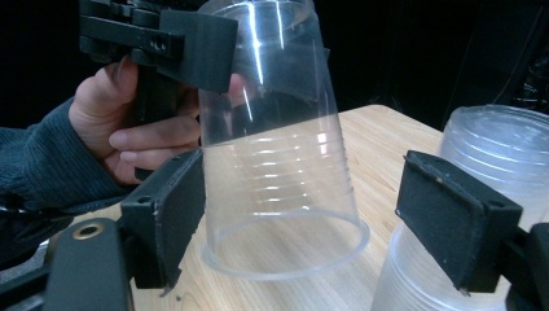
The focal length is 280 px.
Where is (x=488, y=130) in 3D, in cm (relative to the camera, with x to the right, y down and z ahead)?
(9.6, -1.1, 12.5)

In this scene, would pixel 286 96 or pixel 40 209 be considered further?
pixel 40 209

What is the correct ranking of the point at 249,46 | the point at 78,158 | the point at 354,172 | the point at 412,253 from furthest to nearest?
1. the point at 354,172
2. the point at 78,158
3. the point at 412,253
4. the point at 249,46

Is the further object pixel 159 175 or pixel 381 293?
pixel 381 293

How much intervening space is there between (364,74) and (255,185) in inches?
51.96

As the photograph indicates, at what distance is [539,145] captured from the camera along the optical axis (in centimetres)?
11.1

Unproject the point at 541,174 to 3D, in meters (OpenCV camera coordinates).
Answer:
(0.108, 0.008, 0.113)

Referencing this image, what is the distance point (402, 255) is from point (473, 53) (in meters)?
1.31

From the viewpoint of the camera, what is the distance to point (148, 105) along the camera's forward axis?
0.18 meters

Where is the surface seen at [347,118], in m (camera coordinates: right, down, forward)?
(0.146, -0.072, 0.558)

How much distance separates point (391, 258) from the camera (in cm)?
18.3

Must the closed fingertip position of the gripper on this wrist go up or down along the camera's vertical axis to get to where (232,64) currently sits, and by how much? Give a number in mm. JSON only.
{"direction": "up", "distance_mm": 37}

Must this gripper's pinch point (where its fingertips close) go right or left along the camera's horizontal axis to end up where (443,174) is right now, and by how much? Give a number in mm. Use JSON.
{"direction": "right", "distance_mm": 40}

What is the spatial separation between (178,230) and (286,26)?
75 mm

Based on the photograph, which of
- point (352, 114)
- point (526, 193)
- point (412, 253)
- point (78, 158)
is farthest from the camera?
point (352, 114)

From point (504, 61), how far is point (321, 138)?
1.38m

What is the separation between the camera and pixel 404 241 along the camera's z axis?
0.17 meters

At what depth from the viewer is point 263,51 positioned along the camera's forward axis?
0.10m

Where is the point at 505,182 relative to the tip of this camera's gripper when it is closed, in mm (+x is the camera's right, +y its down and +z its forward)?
(89, 5, 5)

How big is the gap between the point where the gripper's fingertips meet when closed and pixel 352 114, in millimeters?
493

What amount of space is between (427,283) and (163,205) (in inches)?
6.15

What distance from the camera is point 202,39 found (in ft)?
0.29

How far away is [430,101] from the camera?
1.32 metres

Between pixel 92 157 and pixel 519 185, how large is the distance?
249 mm

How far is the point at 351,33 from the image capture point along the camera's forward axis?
1.13 m

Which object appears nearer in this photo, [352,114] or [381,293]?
[381,293]

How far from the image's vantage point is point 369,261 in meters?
0.28
